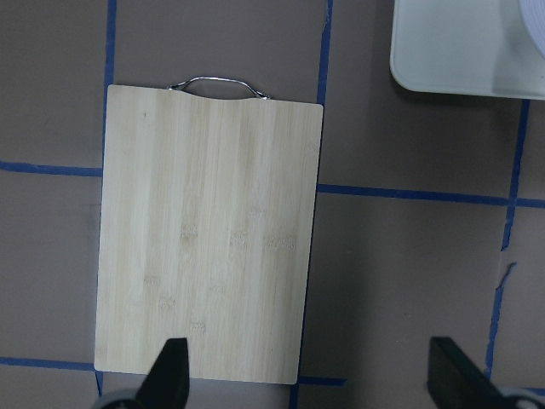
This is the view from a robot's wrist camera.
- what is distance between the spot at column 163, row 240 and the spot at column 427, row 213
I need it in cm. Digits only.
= 31.4
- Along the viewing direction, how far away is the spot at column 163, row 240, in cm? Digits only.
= 46.1
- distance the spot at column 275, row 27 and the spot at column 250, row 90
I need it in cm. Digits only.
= 7.6
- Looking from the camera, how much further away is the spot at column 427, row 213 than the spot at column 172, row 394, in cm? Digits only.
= 34.3
